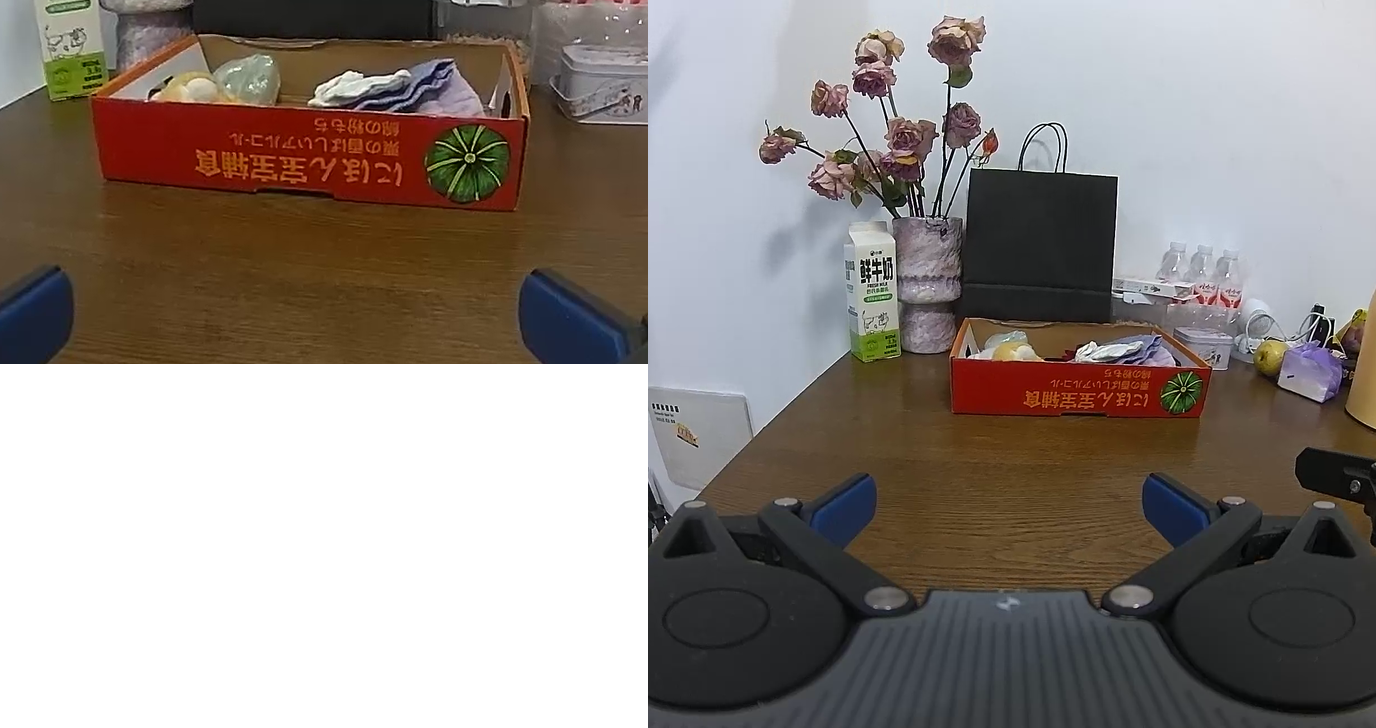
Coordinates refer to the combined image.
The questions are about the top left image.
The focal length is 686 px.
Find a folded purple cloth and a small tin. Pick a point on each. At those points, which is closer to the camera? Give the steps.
Folded purple cloth: at (435, 86), depth ~ 50.4 cm
Small tin: at (609, 82), depth ~ 62.4 cm
Comparison: 50.4 < 62.4
Closer to the camera: folded purple cloth
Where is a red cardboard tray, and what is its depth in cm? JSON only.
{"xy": [312, 153], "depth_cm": 48.8}
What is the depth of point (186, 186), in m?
0.525
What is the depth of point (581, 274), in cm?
38.7
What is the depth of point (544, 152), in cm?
57.5
